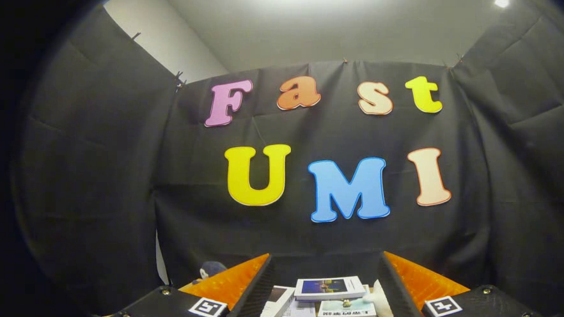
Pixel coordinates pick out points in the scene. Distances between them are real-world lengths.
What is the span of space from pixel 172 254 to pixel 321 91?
135.9 centimetres

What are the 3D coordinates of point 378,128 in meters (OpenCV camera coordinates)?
(0.467, -0.180, 0.944)

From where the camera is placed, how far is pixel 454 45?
1329 mm

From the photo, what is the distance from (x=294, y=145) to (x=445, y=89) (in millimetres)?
945

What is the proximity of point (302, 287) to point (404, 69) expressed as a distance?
1391mm

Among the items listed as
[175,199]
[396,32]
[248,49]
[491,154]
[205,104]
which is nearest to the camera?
[491,154]

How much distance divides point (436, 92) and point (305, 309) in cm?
134.7

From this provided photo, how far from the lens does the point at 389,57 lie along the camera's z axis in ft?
5.967

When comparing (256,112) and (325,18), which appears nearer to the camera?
(256,112)

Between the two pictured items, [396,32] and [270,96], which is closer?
[270,96]

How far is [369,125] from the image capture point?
960 mm

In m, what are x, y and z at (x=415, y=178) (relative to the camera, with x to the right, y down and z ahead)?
(0.608, 0.099, 0.821)

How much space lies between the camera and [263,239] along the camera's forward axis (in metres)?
0.922

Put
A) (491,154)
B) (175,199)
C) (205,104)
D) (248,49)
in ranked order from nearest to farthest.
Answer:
(491,154)
(175,199)
(205,104)
(248,49)

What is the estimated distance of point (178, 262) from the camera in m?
0.974

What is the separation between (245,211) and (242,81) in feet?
2.948

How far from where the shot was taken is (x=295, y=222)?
2.998ft

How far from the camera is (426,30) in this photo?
1324 mm

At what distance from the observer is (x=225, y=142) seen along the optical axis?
112.6 cm

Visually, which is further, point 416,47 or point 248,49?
point 248,49

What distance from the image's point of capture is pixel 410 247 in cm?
73.2

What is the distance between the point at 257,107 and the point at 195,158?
478mm

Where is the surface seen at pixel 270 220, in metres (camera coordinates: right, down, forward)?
(-0.064, 0.326, 0.943)
